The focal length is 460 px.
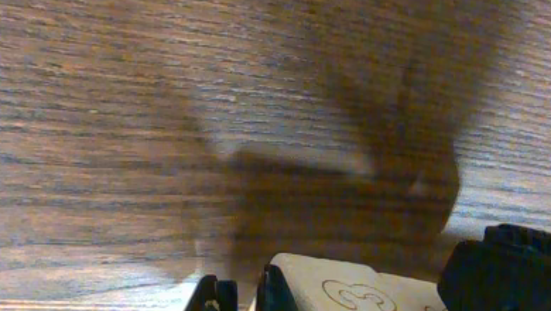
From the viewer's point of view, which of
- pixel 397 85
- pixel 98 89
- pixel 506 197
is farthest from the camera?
pixel 506 197

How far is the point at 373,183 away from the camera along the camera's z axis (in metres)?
0.114

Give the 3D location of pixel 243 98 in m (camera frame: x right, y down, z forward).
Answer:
(-0.007, -0.012, 0.094)

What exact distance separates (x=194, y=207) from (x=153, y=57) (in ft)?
0.109

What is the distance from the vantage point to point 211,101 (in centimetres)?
9.1

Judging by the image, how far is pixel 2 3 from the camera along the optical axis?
7.1cm

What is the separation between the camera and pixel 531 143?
0.130m

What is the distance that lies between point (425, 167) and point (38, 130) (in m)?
0.090

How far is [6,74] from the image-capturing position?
7.5cm

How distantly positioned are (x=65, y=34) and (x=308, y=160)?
0.057 m

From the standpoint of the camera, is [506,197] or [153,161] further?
[506,197]

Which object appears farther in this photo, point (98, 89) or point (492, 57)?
point (492, 57)

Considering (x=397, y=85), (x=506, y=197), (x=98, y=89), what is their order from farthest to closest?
(x=506, y=197)
(x=397, y=85)
(x=98, y=89)

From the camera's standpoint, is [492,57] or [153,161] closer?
[153,161]

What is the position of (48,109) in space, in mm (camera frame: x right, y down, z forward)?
(-42, -8, 80)

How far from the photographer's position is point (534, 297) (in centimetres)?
9.2

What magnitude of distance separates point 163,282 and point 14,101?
1.98 inches

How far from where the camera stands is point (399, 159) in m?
0.115

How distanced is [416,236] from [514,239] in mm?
24

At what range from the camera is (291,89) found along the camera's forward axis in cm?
9.7

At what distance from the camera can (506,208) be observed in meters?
0.136

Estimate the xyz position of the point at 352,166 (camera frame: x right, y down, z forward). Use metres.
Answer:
(0.018, 0.002, 0.110)
